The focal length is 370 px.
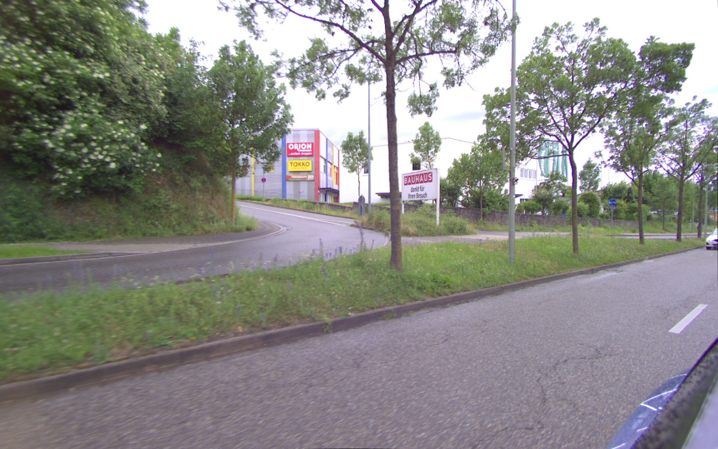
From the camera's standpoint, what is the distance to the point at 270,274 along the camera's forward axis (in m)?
6.39

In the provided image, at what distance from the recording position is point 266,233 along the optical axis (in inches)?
609

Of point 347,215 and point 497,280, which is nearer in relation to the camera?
point 497,280

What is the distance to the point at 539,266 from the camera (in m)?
10.8

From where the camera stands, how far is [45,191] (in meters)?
11.8

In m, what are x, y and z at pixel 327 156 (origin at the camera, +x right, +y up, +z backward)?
(-4.12, 9.44, -57.70)

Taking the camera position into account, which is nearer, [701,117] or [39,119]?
[39,119]

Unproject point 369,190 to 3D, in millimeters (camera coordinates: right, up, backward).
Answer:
(1856, 3486, -44633)

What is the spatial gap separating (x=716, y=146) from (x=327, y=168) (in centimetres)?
4320

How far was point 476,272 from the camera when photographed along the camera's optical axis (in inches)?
347

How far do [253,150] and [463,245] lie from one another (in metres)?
10.4

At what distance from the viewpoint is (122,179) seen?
12858mm

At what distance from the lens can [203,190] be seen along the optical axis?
1610cm

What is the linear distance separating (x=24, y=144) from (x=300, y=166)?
40.9m

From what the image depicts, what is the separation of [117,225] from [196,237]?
8.27 feet

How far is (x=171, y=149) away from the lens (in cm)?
1565

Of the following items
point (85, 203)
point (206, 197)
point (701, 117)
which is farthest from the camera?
point (701, 117)

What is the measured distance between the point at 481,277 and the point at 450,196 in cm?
2217

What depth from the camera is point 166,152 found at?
50.3 ft

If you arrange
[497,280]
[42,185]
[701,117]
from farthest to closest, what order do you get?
[701,117]
[42,185]
[497,280]

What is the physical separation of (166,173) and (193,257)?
7.26 meters

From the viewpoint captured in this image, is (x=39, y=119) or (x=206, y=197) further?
(x=206, y=197)

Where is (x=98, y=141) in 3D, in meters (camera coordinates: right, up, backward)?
(-8.18, 2.42, -11.89)
